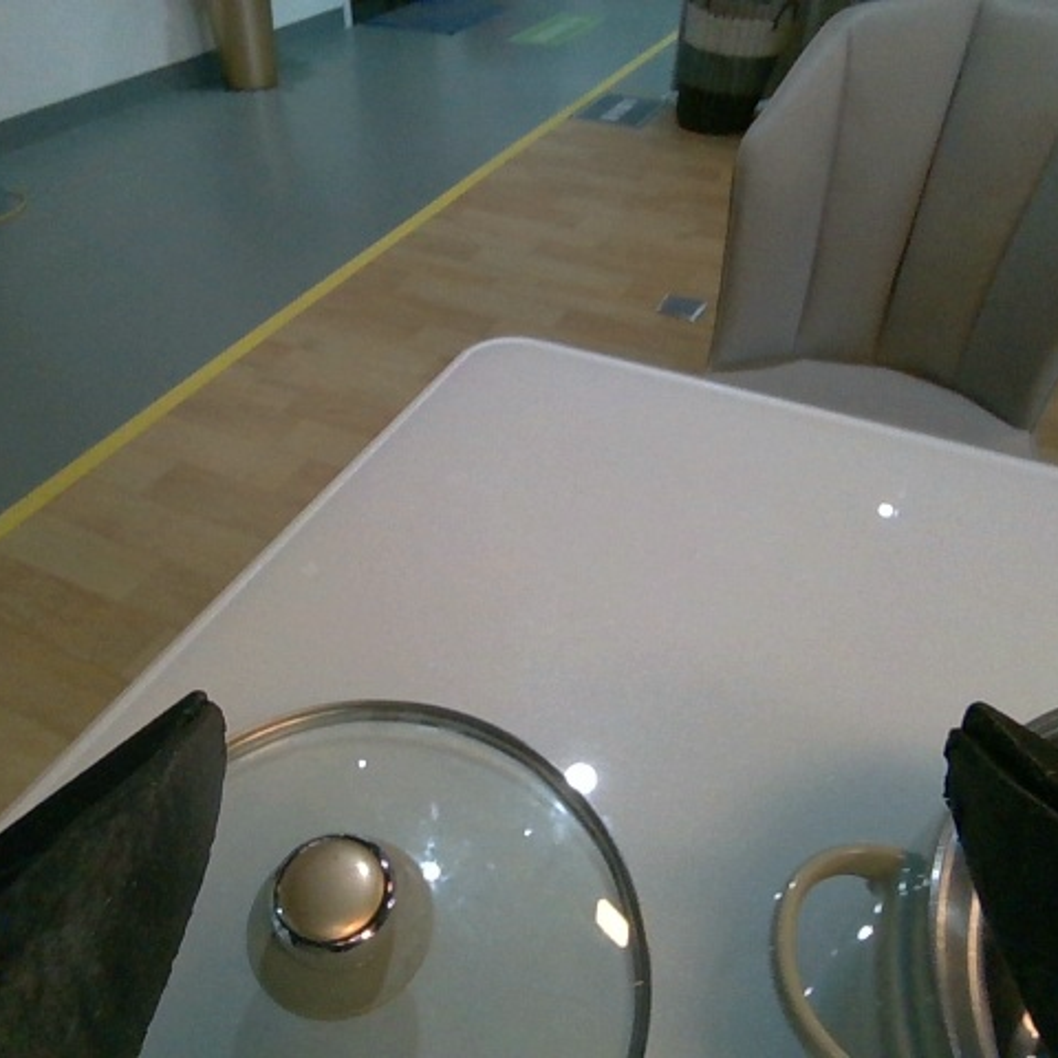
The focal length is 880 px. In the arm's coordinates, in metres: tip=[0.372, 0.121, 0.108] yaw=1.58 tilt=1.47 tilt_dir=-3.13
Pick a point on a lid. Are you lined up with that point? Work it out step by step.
Lid: at (417, 893)
Spot straight below the gripper: below the image
Offset right in the image ~ -0.032 m
Offset up in the image ~ 0.116 m
Image right, in the arm's axes = (cos(yaw), sin(yaw)) = (cos(1.58), sin(1.58)) = (-0.009, 1.000)
Image up, in the arm's axes = (-sin(yaw), cos(yaw)) = (-1.000, -0.009)
Move = offset right * image right + offset up * image up = -0.032 * (-0.009, 1.000) + 0.116 * (-1.000, -0.009) = (-0.116, -0.033) m
Target = tip + move = (0.372, 0.121) + (-0.116, -0.033) = (0.256, 0.088) m
Length of the move = sqrt((-0.116)**2 + (-0.033)**2) = 0.121 m
Lined up (within 0.02 m)? 0.121 >= 0.02, so no
